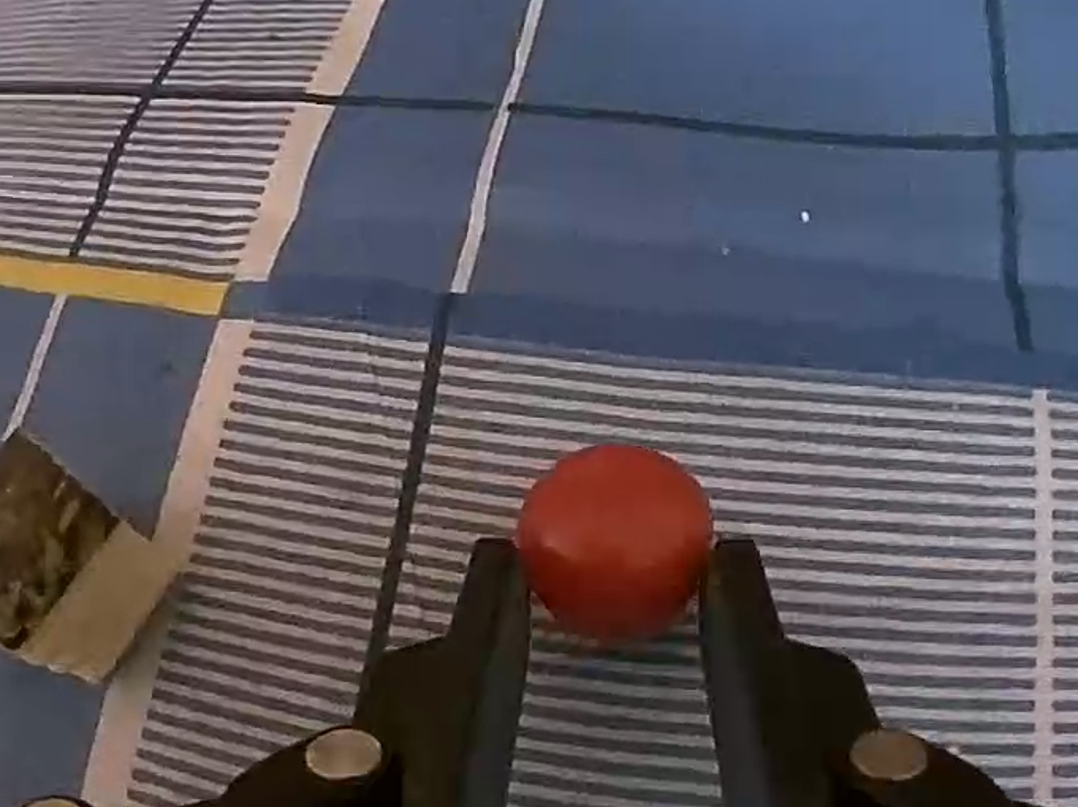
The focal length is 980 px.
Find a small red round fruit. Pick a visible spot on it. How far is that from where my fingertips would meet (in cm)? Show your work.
Where the fingertips would meet: at (620, 576), depth ≈ 12.9 cm
Small red round fruit: at (611, 535), depth ≈ 11.4 cm
Ahead = object depth - fingertip depth = 11.4 - 12.9 = -1.5 cm
Right of the fingertips ≈ -0.1 cm
Down from the fingertips ≈ -0.9 cm
Straight-line distance = √(ahead² + right² + down²) = √((-1.5)² + (-0.1)² + (-0.9)²) = 1.8 cm
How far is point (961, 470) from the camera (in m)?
0.138
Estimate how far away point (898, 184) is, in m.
0.166
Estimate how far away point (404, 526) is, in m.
0.138
